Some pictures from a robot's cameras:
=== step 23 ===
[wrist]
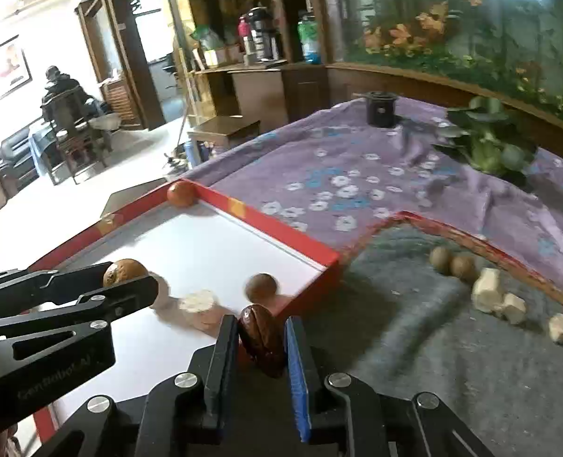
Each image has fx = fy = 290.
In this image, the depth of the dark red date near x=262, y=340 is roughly 109 mm.
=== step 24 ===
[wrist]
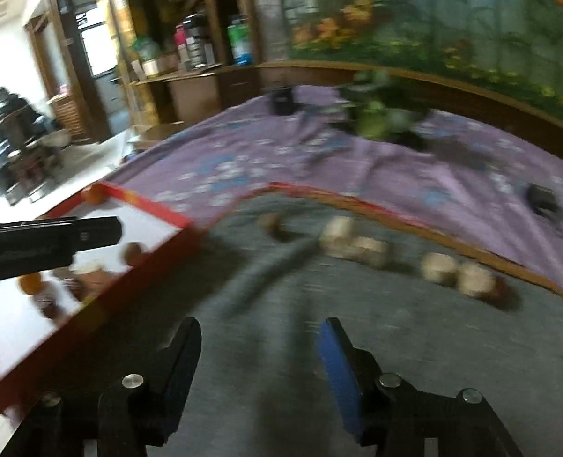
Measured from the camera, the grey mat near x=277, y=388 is 163 mm away.
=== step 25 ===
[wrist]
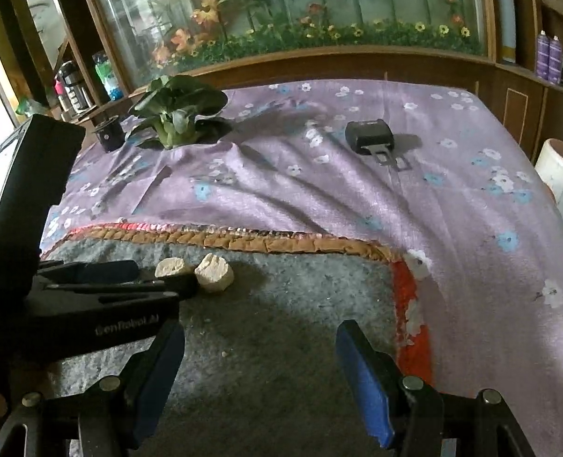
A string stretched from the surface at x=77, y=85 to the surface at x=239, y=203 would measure 1901 mm.
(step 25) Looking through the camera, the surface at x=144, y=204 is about 313 mm away.
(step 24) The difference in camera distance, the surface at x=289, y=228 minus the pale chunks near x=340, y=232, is 43 mm.
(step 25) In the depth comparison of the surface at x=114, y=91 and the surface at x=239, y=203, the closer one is the surface at x=239, y=203.
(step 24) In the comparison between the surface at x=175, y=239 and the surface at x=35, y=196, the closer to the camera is the surface at x=175, y=239.
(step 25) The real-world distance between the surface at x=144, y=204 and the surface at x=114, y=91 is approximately 1426 mm.
